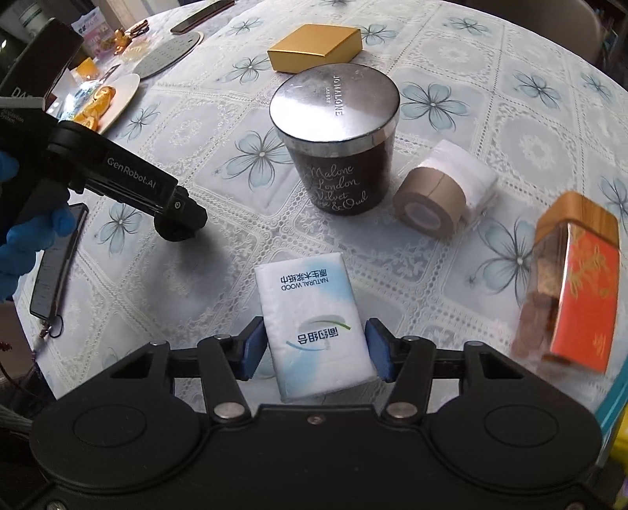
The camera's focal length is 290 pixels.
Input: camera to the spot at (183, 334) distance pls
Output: 224 millimetres
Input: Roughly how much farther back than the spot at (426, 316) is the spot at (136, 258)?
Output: 65 millimetres
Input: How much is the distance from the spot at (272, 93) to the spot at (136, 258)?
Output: 241 millimetres
